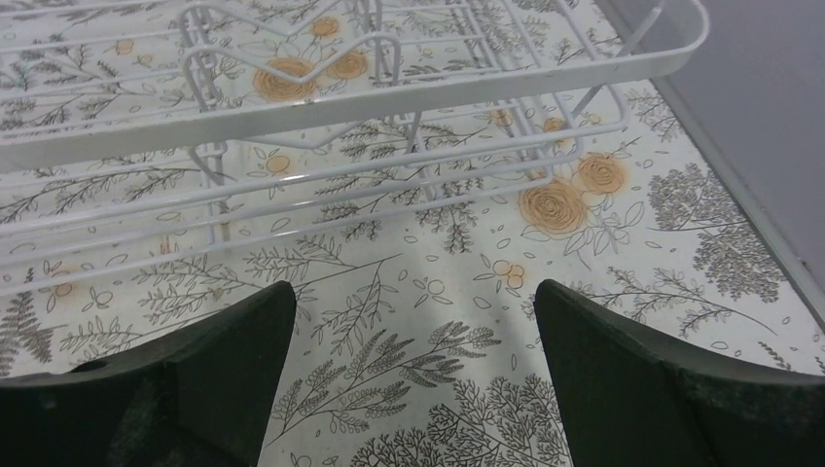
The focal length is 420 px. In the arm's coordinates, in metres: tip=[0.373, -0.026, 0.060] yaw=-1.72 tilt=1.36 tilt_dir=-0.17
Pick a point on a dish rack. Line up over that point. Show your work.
Dish rack: at (313, 119)
Spot straight below the gripper: (406, 333)
Error right in the image ≈ -0.031 m
Error up in the image ≈ 0.029 m
Image right, in the arm's axes = (cos(yaw), sin(yaw)) = (cos(-1.72), sin(-1.72)) = (-0.149, -0.989)
Image up, in the arm's axes = (-sin(yaw), cos(yaw)) = (0.989, -0.149)
Move = error right × image right + error up × image up = -0.031 × (-0.149, -0.989) + 0.029 × (0.989, -0.149) = (0.033, 0.026) m
Goal = tip + move = (0.373, -0.026) + (0.033, 0.026) = (0.406, 0.000) m
Length of the move = √(0.033² + 0.026²) = 0.042 m
Already lined up (within 0.02 m)? 0.042 ≥ 0.02, so no
